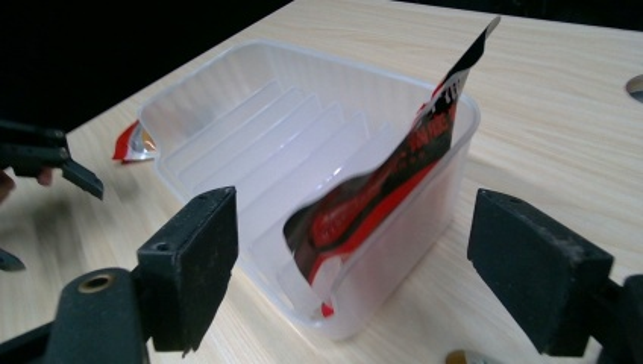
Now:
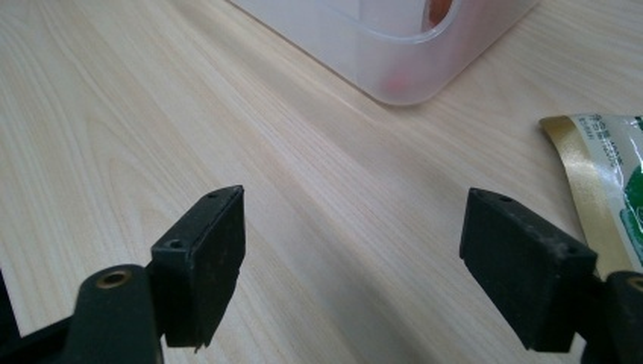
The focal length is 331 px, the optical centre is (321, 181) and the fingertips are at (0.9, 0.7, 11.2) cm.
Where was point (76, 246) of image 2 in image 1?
out of view
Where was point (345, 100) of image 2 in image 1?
[298, 331]
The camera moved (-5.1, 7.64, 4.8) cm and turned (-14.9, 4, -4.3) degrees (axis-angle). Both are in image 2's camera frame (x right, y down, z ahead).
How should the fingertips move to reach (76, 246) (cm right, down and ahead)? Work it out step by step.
Match in image 1: out of view, so can't triangulate
Depth by eye: about 16.0 cm
Right of the camera: about -12.0 cm
Down from the camera: about 3.2 cm
Offset = (right, down, depth) - fingertips = (-12.0, 3.2, 16.0) - (0.9, 0.7, 11.2) = (-12.9, 2.5, 4.8) cm
Between the fingers? no
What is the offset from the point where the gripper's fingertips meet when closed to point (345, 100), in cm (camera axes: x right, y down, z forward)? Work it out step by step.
Match in image 1: (298, 331)
Lens distortion: small
Corrected for the turn = (298, 331) rotated by (14.9, -4, 4.3) degrees = (270, 234)
Disparity in y = 234 - 100 = 134 px
Pixels from centre = 234 - 181 = 53 px
Depth = (focal length * move down - pixels from centre * move ahead) / disparity = (331 * 7.64 - 53 * 4.8) / 134 = (2528.84 - 254.4) / 134 = 2274.44 / 134 = 17.0 cm
Right of the camera = (x - centre x) * depth / focal length = (345 - 321) * 17.0 / 331 = 1.2 cm
Down from the camera = (y - centre y) * depth / focal length = (100 - 181) * 17.0 / 331 = -4.2 cm
Offset = (right, down, depth) - fingertips = (1.2, -4.2, 17.0) - (0.9, 0.7, 11.2) = (0.3, -4.9, 5.8) cm
Between the fingers? no
